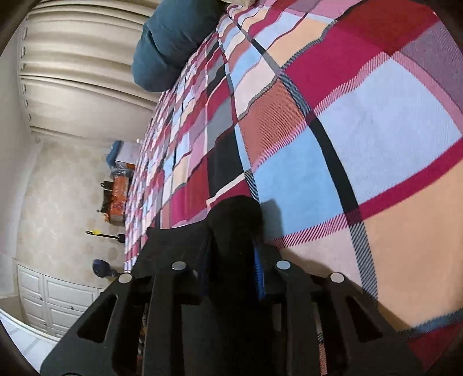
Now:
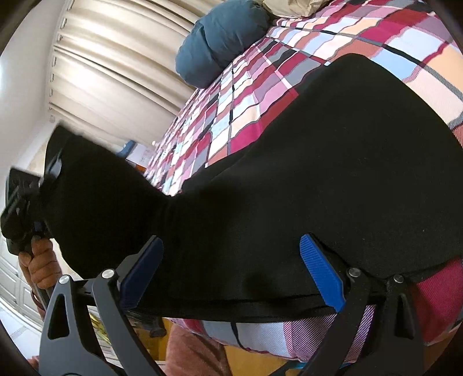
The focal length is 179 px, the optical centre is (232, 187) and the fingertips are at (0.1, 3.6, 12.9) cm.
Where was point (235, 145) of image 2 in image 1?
[173, 209]
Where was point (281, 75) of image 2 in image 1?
[207, 117]
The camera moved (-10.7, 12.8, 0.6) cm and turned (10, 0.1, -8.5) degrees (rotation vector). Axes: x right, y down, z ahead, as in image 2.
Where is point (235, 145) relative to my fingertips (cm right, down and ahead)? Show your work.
In image 1: (173, 209)
Lens distortion: small
Corrected for the turn = (173, 209) rotated by (-10, -0.1, 8.5) degrees = (166, 232)
Parallax in y = 232 − 145 = 87 px
Pixels from centre = 232 − 187 = 45 px
Depth = (focal length × move down − pixels from centre × move ahead) ÷ parallax = (179 × 12.8 − 45 × 0.6) ÷ 87 = (2291.2 − 27) ÷ 87 = 2264.2 ÷ 87 = 26.0 cm
Right of the camera ≈ 0.5 cm
Down from the camera ≈ -6.3 cm
From the fingertips = (right, down, depth) − fingertips = (0.5, -6.3, 26.0) − (0.1, 3.6, 12.9) = (0.4, -9.9, 13.1) cm
Between the fingers? no
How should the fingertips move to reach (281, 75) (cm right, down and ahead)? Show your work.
In image 1: (207, 117)
Lens distortion: too large to triangulate
Depth ≈ 25.0 cm
Right of the camera ≈ 8.3 cm
Down from the camera ≈ -19.0 cm
From the fingertips = (right, down, depth) − fingertips = (8.3, -19.0, 25.0) − (0.1, 3.6, 12.9) = (8.2, -22.6, 12.1) cm
Between the fingers? no
